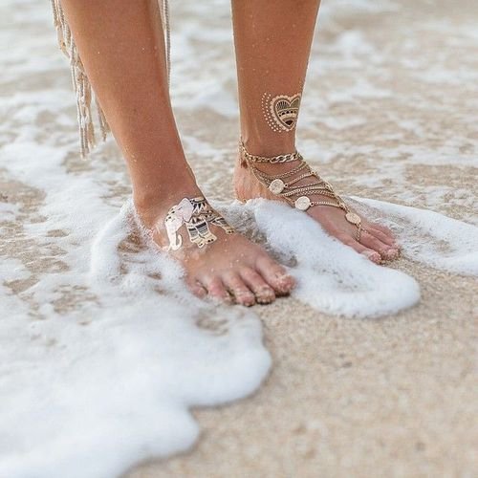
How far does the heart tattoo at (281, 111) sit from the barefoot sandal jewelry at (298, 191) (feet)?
A string stretched from the barefoot sandal jewelry at (298, 191) to the heart tattoo at (281, 111) would measure 0.3 feet.
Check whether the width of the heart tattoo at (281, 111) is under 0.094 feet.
No.
